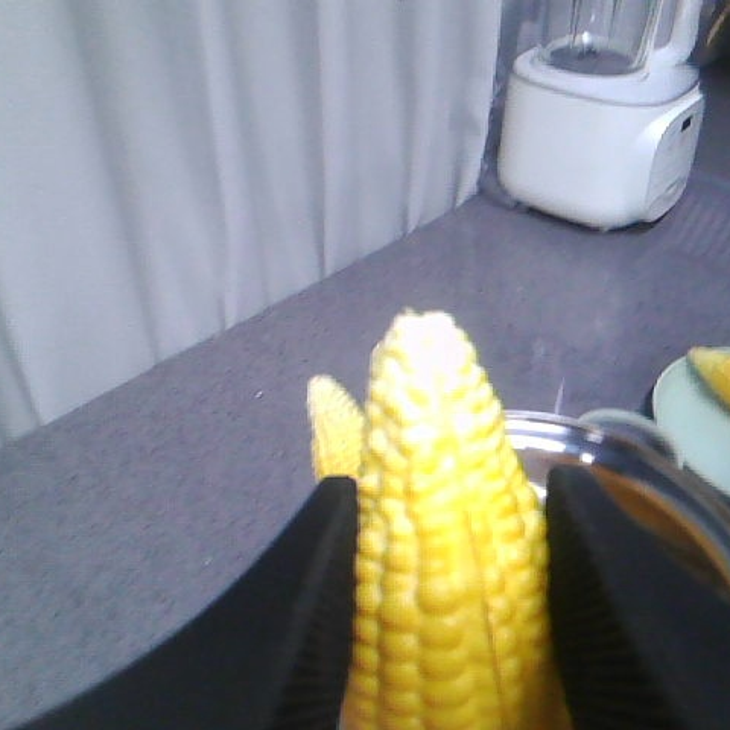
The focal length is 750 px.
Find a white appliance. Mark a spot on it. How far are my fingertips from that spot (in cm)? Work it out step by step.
Where the fingertips would meet: at (451, 522), depth ≈ 12.0 cm
White appliance: at (606, 105), depth ≈ 80.4 cm
Ahead = object depth - fingertip depth = 80.4 - 12.0 = 68.4 cm
Right of the fingertips ≈ 16.6 cm
Down from the fingertips ≈ -27.4 cm
Straight-line distance = sqrt(ahead^2 + right^2 + down^2) = sqrt(68.4^2 + 16.6^2 + (-27.4)^2) = 75.5 cm
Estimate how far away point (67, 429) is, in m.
0.61
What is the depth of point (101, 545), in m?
0.52
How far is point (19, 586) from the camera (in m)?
0.49
